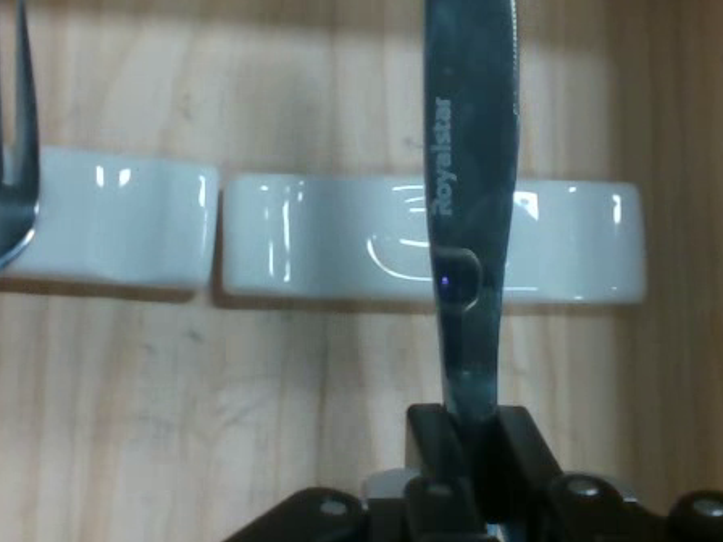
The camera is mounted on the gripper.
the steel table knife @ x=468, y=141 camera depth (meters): 0.17
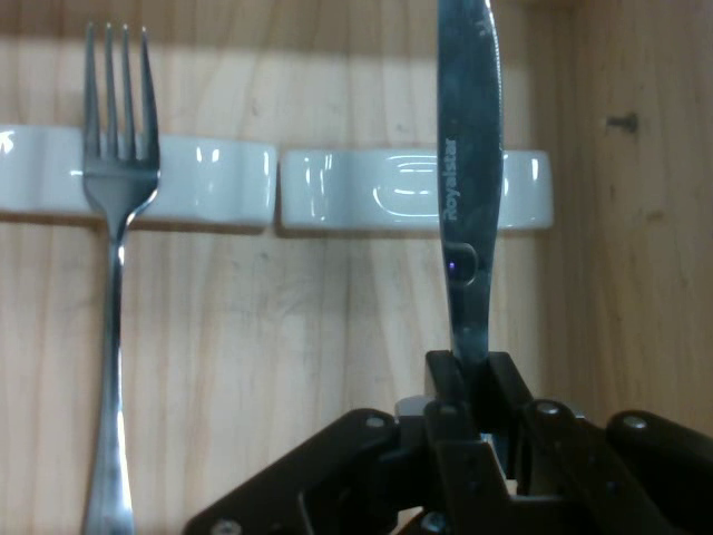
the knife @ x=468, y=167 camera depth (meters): 0.17
